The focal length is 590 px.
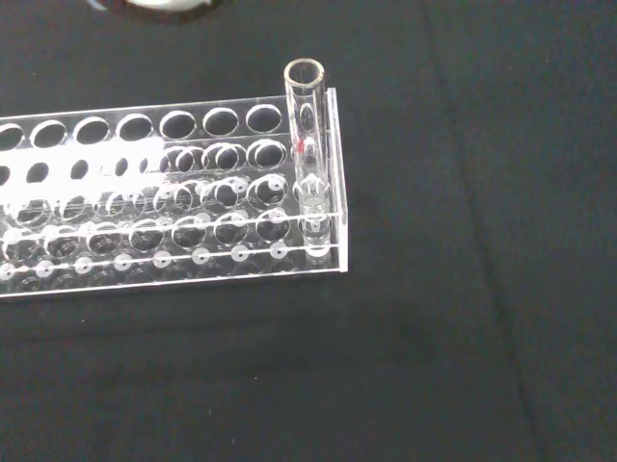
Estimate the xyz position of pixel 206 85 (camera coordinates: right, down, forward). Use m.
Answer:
(-0.076, -0.108, 0.431)

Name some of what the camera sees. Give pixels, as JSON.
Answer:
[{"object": "clear test tube", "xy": [309, 153]}]

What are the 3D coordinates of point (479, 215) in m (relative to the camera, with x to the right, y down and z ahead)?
(0.105, -0.011, 0.369)

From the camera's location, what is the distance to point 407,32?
44.6 centimetres

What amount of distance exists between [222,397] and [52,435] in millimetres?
92

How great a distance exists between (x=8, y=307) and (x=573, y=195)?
0.352m

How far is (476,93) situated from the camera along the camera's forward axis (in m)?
0.415

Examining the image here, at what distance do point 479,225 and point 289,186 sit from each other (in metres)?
0.121

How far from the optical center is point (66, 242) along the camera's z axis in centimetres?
35.6

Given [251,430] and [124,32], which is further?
[124,32]

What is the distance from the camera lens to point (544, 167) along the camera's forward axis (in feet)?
1.257

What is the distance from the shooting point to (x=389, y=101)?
0.416 metres

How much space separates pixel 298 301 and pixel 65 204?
0.503ft

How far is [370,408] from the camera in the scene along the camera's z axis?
317 millimetres

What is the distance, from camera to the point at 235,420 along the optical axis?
0.317 m

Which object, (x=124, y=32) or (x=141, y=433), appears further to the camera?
(x=124, y=32)

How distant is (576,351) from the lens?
1.069 ft

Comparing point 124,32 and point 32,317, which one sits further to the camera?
point 124,32
